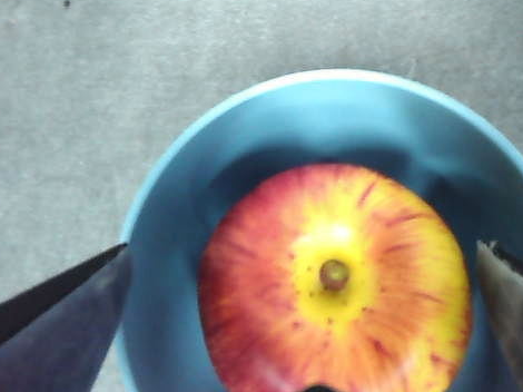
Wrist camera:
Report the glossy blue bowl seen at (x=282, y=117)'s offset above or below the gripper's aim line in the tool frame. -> Up 2.8 cm.
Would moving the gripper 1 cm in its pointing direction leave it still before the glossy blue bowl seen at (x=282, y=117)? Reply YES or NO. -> YES.
